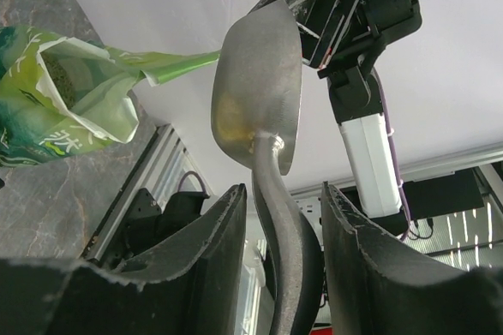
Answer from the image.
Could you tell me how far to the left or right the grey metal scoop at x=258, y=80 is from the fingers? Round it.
My estimate is 1 centimeter left.
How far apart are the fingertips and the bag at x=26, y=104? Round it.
Roughly 29 centimeters.
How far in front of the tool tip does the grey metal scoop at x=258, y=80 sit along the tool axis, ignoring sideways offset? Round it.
4 centimeters more.
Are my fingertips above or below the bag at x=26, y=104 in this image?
The fingertips appear below the bag at x=26, y=104 in the image.
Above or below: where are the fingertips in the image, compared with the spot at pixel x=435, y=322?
In the image, the fingertips are above the spot at pixel x=435, y=322.
